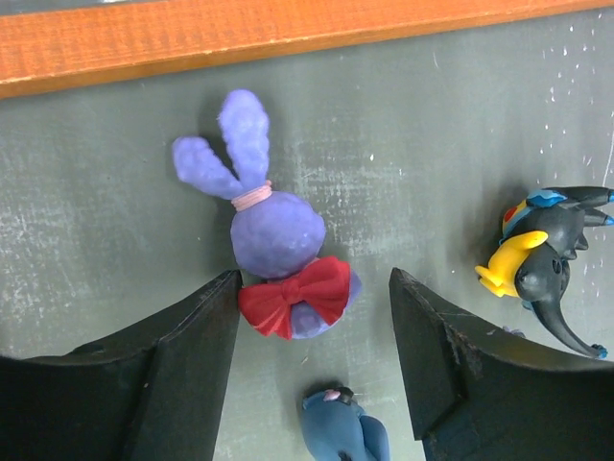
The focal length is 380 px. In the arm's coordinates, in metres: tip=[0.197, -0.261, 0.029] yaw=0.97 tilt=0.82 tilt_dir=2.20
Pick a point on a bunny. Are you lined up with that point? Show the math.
Bunny: at (278, 232)
Where the gripper would land if lowered vertically: (314, 279)
Offset right in the image ~ -0.018 m
Offset up in the image ~ 0.021 m
Image right, in the arm's axes = (cos(yaw), sin(yaw)) = (cos(0.97), sin(0.97)) = (0.565, 0.825)
Image up, in the arm's axes = (-sin(yaw), cos(yaw)) = (-0.825, 0.565)
Move = offset right * image right + offset up * image up = -0.018 * (0.565, 0.825) + 0.021 * (-0.825, 0.565) = (-0.027, -0.003) m
Target = tip + move = (0.197, -0.261) + (-0.027, -0.003) = (0.170, -0.264) m
Length of the move = sqrt((-0.027)**2 + (-0.003)**2) = 0.027 m
Lined up (within 0.02 m)? 0.027 >= 0.02, so no
